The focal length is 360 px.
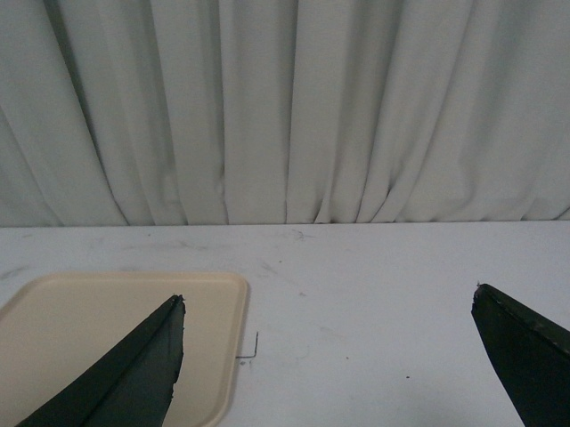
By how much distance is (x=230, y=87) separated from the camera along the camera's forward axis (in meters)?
0.453

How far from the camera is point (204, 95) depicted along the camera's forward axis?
464 mm

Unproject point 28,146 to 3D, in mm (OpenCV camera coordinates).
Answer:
(-381, -106, 520)

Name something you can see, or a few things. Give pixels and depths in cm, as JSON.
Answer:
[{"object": "pale curtain", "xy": [285, 107], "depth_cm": 48.7}]

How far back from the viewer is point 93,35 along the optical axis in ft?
1.460

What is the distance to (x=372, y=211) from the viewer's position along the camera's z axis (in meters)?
0.607

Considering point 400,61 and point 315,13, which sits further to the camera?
point 400,61

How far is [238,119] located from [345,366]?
0.337 m

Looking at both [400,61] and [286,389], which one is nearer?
[286,389]

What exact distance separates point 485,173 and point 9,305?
2.321 feet

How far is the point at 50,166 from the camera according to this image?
0.545m

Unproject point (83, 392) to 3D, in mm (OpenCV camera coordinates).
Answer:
(-37, 32, 64)

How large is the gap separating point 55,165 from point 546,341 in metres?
0.634

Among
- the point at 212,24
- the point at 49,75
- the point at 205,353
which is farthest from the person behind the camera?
the point at 49,75

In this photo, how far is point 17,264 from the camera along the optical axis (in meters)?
0.540

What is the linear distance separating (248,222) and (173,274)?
0.172 m

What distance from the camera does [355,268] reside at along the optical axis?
52.4cm

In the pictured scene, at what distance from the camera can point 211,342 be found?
405mm
